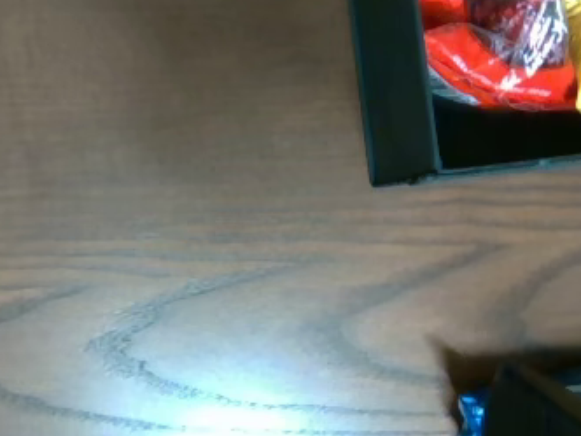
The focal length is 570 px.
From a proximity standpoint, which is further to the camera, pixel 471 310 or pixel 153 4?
pixel 471 310

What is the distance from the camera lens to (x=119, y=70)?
11.31 inches

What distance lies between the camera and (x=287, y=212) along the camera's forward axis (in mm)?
301

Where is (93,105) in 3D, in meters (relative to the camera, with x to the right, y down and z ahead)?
(-0.103, -0.059, 0.286)

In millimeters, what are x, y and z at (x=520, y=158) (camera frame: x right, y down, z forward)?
(119, -32, 313)

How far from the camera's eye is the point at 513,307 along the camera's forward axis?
0.32 m

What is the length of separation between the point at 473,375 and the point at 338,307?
0.08 m

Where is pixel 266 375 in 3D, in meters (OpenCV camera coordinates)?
(-0.013, 0.082, 0.301)

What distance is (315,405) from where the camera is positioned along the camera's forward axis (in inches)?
12.00

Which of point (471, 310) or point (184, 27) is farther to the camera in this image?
point (471, 310)

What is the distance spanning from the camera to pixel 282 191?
301 mm

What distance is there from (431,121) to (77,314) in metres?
0.20

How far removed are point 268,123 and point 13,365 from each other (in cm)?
18.3

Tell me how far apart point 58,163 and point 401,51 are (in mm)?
177

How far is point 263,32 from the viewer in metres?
0.30

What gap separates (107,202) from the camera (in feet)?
0.94

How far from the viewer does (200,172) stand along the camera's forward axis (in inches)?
11.58

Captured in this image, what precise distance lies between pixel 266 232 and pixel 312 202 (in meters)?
0.03

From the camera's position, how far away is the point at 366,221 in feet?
1.01

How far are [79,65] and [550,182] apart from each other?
258 mm
